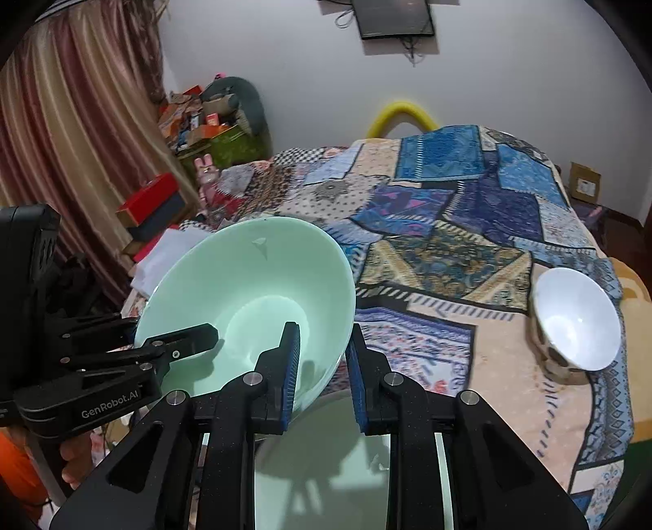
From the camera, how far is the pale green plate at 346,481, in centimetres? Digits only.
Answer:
16.1
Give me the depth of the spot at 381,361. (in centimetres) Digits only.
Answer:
9.1
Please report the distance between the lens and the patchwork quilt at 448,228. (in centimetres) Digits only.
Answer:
36.7
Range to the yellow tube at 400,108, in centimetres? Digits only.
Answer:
115.7
